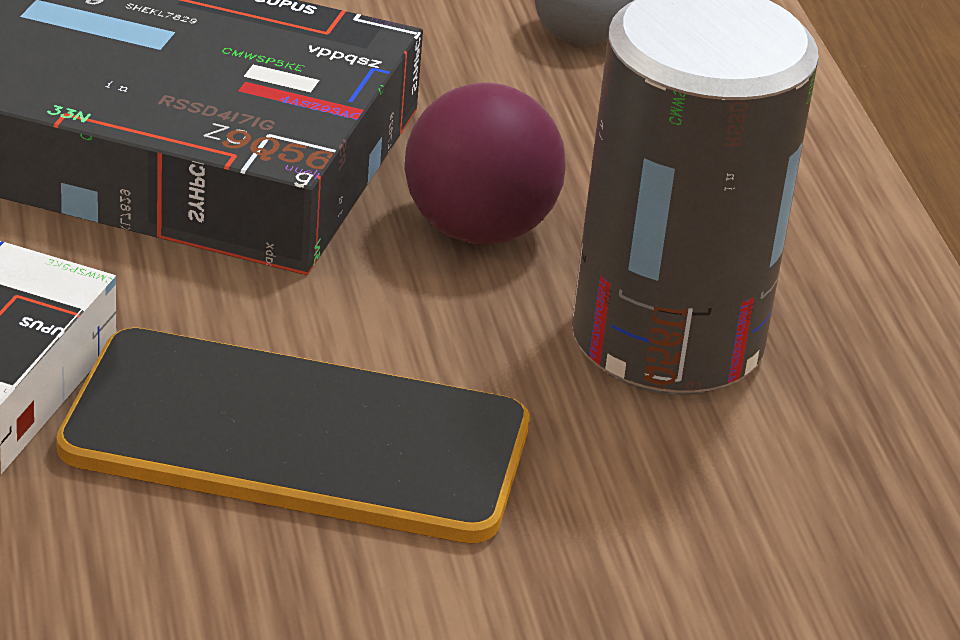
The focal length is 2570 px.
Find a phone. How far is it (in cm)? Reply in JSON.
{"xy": [297, 434], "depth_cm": 80.6}
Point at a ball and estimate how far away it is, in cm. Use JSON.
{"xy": [485, 163], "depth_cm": 87.5}
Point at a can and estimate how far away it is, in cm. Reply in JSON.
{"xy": [691, 190], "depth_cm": 79.9}
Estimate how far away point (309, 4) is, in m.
0.97
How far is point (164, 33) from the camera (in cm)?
94.1
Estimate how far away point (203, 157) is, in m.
0.88
